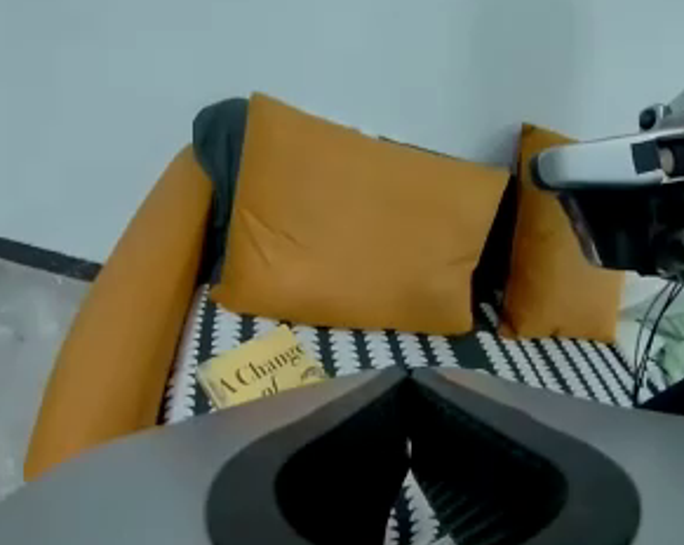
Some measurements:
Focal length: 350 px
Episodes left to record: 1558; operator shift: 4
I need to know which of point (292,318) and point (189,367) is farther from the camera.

Between point (292,318) and point (189,367), the more distant from the lens is point (292,318).

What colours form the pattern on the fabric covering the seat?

Black and white

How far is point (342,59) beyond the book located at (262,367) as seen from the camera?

The front-to-back separation from the book located at (262,367) back to point (342,59) is 10.4 cm.

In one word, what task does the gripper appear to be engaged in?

Grasping

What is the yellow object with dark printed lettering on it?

A book

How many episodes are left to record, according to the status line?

There are 1558 episodes left to record.

